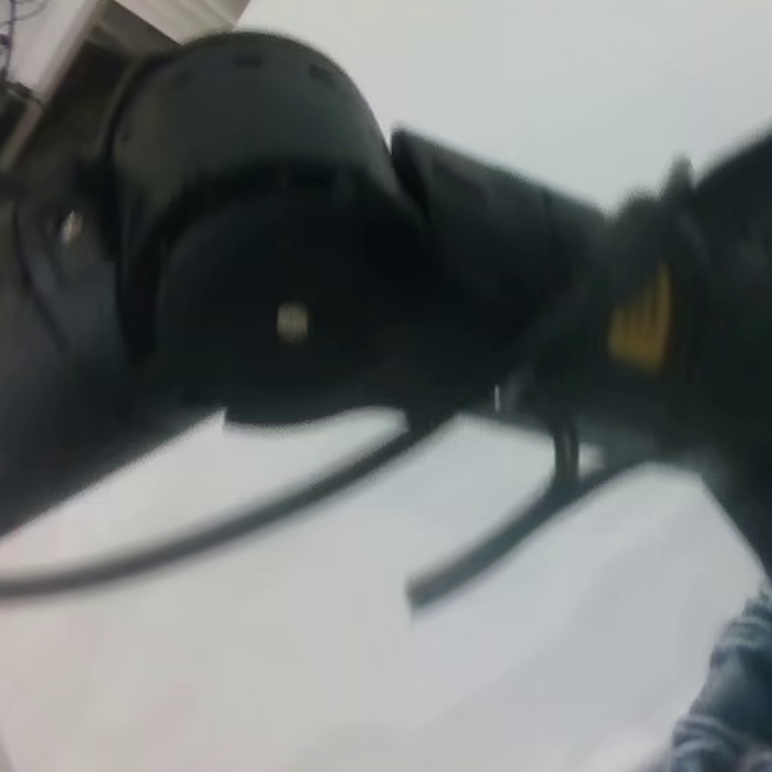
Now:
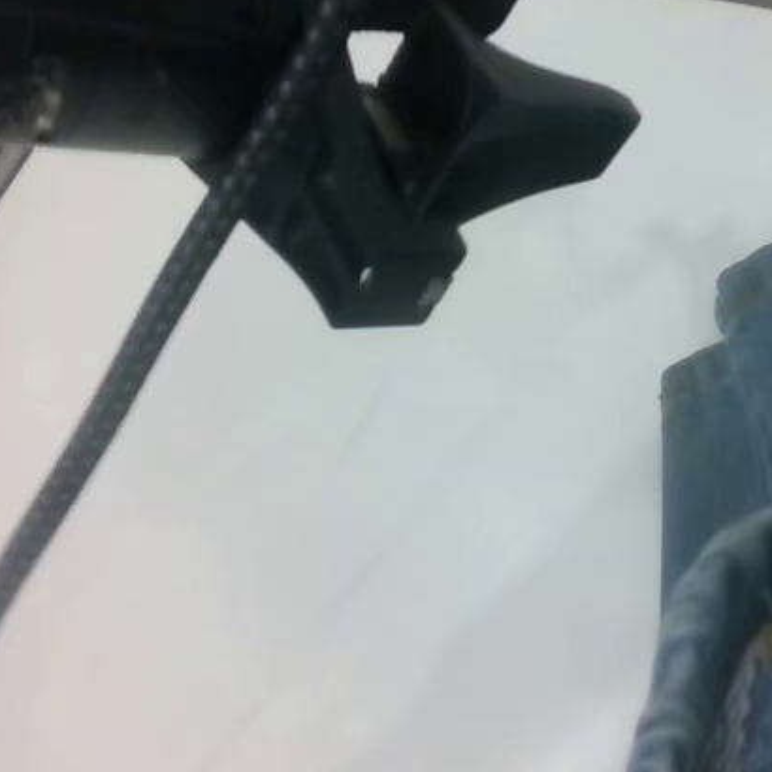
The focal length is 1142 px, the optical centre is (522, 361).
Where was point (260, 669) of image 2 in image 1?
[398, 584]
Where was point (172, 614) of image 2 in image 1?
[316, 534]
